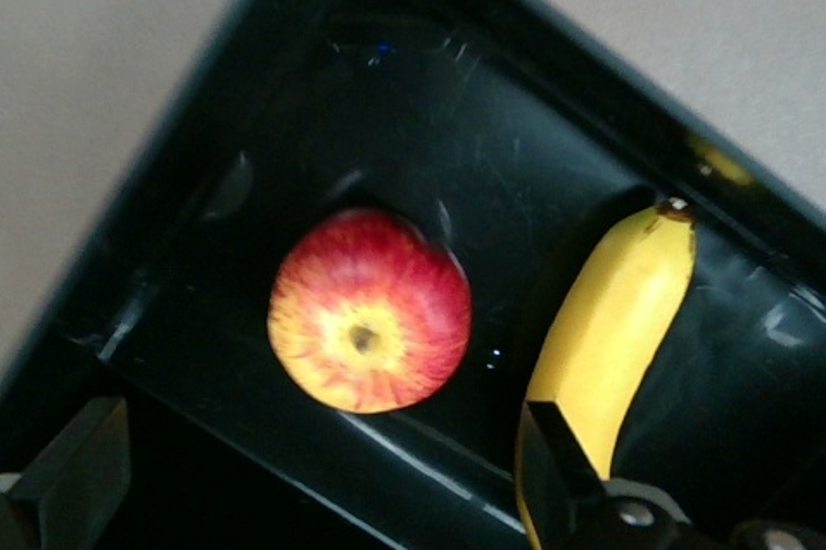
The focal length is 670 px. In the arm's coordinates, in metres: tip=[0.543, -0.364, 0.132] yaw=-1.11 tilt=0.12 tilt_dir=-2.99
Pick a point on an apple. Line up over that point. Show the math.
Apple: at (370, 306)
Going straight down, the gripper lands at: (344, 325)
Offset right in the image ~ 0.009 m
Offset up in the image ~ 0.007 m
Image right, in the arm's axes = (cos(yaw), sin(yaw)) = (cos(-1.11), sin(-1.11)) = (0.445, -0.896)
Image up, in the arm's axes = (-sin(yaw), cos(yaw)) = (0.896, 0.445)
Move = offset right * image right + offset up * image up = 0.009 * (0.445, -0.896) + 0.007 * (0.896, 0.445) = (0.010, -0.005) m
Target = tip + move = (0.543, -0.364) + (0.010, -0.005) = (0.553, -0.369) m
Length of the move = sqrt(0.010**2 + (-0.005)**2) = 0.011 m
Lined up before moving (within 0.02 m)? 0.011 < 0.02, so yes
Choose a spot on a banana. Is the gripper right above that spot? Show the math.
Banana: at (616, 315)
Going straight down, the gripper lands at: (344, 325)
Offset right in the image ~ 0.102 m
Offset up in the image ~ -0.008 m
Image right, in the arm's axes = (cos(yaw), sin(yaw)) = (cos(-1.11), sin(-1.11)) = (0.445, -0.896)
Image up, in the arm's axes = (-sin(yaw), cos(yaw)) = (0.896, 0.445)
Move = offset right * image right + offset up * image up = 0.102 * (0.445, -0.896) + (-0.008) * (0.896, 0.445) = (0.038, -0.095) m
Target = tip + move = (0.543, -0.364) + (0.038, -0.095) = (0.581, -0.459) m
Length of the move = sqrt(0.038**2 + (-0.095)**2) = 0.102 m
Lined up (within 0.02 m)? 0.102 >= 0.02, so no
